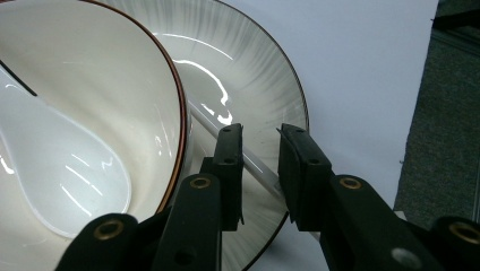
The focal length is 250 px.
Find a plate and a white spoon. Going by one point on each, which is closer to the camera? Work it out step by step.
Plate: pixel (254, 73), depth: about 14.9 cm
White spoon: pixel (62, 175), depth: about 11.3 cm
Depths: 11.3 < 14.9
Closer: white spoon
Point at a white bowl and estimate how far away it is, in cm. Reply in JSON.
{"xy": [113, 85], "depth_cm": 12.8}
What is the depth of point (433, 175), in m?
0.805
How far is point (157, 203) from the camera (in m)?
0.116
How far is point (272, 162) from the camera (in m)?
0.135
